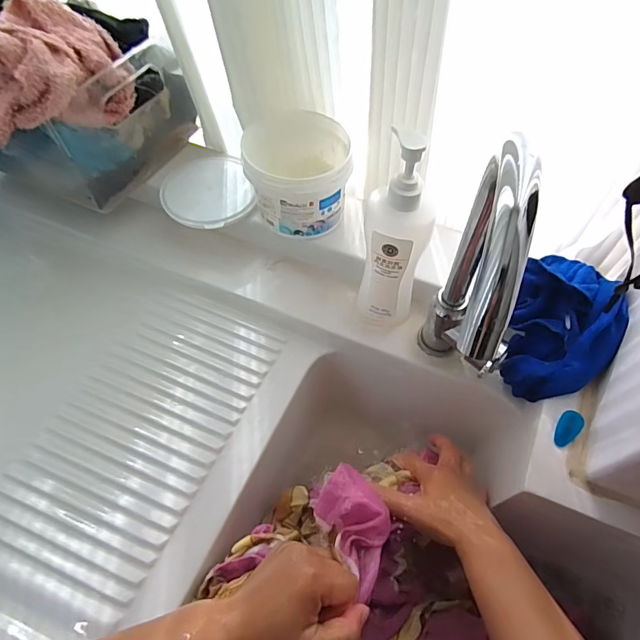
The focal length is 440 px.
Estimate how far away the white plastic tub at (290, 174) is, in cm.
52.0
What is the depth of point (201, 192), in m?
0.568
